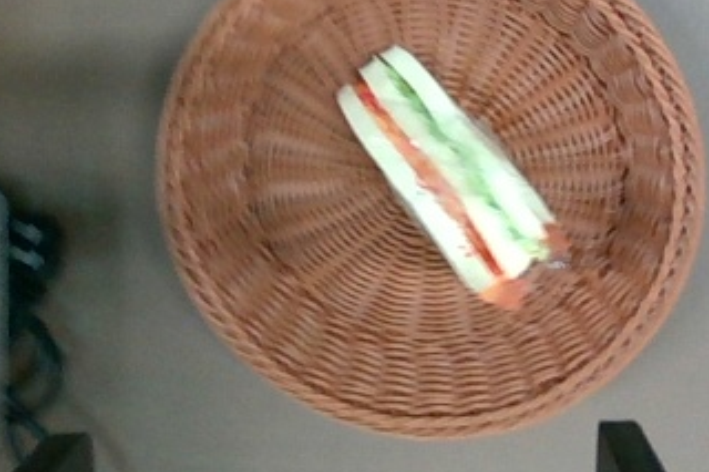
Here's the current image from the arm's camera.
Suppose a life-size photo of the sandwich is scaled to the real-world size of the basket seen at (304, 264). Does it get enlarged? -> yes
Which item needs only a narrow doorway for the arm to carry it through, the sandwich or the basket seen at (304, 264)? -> the sandwich
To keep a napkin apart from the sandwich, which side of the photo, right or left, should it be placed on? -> left
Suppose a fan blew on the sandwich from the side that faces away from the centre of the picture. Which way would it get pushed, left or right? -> left
